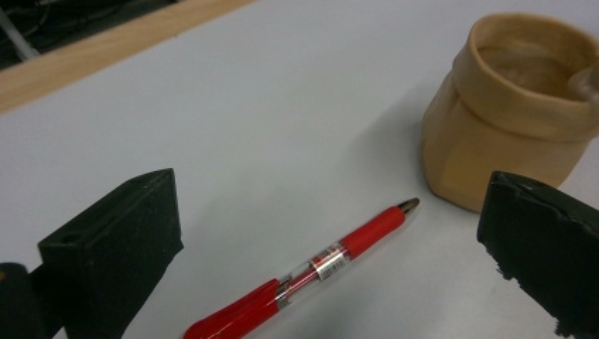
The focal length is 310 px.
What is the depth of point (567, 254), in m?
0.064
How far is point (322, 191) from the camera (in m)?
0.185
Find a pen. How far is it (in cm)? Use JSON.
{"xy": [232, 322], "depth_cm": 13.2}
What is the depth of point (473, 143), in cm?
14.6
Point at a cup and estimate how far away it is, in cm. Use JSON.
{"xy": [507, 123], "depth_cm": 13.1}
